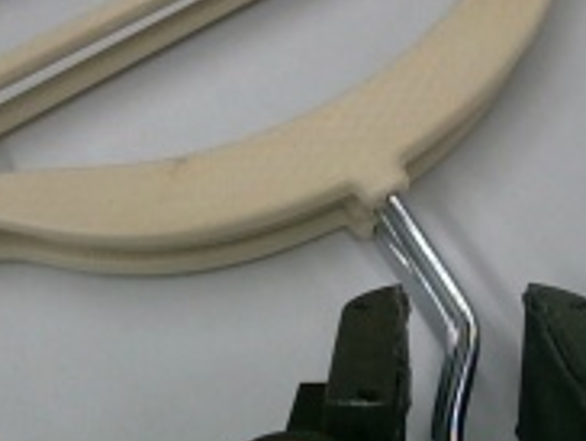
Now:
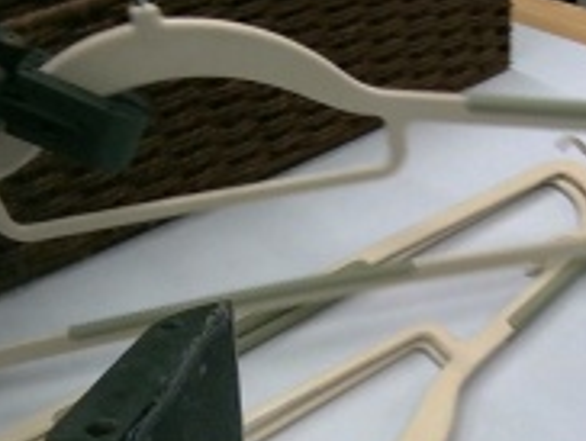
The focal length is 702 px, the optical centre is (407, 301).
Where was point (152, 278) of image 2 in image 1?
out of view
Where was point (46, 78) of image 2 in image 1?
moved
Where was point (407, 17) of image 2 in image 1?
out of view
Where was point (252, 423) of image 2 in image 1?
out of view
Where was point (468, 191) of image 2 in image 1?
out of view
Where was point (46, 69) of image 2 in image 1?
out of view
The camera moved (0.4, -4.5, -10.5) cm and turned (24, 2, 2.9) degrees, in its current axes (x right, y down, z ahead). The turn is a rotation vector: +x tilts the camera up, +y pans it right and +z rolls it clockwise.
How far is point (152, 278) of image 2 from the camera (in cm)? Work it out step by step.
Same point in image 1: out of view, so can't triangulate
Depth by eye ≈ 35.9 cm
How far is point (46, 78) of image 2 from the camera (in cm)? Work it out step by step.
Same point in image 1: it moved, so can't triangulate
Depth by eye ≈ 22.1 cm
